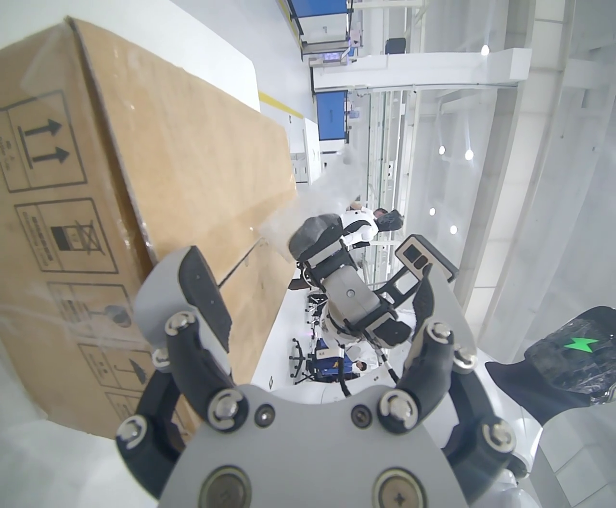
> How far back from the lens is the point at x=378, y=120? Measure in m. No need to be exact. Tell me briefly.
It's 6.2 metres away.
> How far back from the lens is the point at x=421, y=136? Measure in m. No need to be exact. Tell me briefly.
It's 5.8 metres away.
> How far back from the lens is the point at x=107, y=298? Measure in m. No need to be exact. Tell me briefly.
It's 0.1 metres away.
> How far back from the lens is the point at x=515, y=156? Measure in m. No need to be exact. Tell me briefly.
It's 4.1 metres away.
> How far back from the lens is the point at x=541, y=132? Measure in m. No need to be exact. Tell me briefly.
It's 3.8 metres away.
> Is the point at x=204, y=224 farther from the camera than the point at x=130, y=13, or is it the other way around? Tell me briefly.
Farther: the point at x=130, y=13
